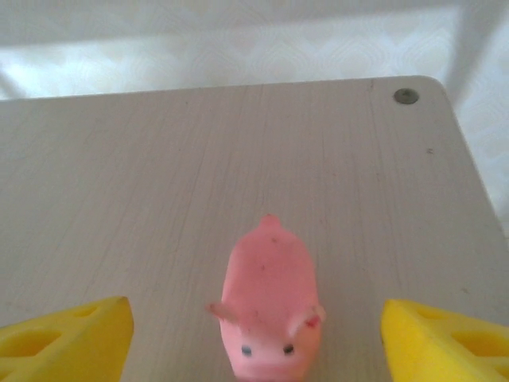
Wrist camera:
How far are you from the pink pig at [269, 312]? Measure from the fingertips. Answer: About 1.0 cm.
